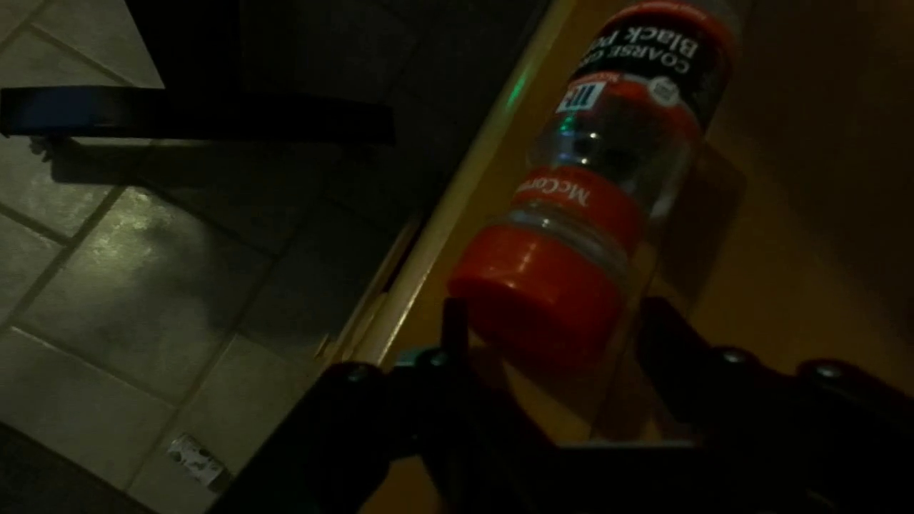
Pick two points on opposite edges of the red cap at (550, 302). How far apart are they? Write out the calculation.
Physical span ≈ 4.7 cm
Endpoints: (458, 263), (612, 329)
Span in the image = √((612 - 458)² + (329 - 263)²) = 168 px
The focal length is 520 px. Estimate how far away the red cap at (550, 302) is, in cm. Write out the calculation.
Distance from the camera = focal length · physical span / span in the image = 520 · 4.7 / 168 = 14.5 cm
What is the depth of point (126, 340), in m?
0.900
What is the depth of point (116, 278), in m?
0.915
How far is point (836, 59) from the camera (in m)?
0.280
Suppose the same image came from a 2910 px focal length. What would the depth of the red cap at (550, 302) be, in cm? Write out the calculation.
Distance from the camera = focal length · physical span / span in the image = 2910 · 4.7 / 168 = 81.4 cm
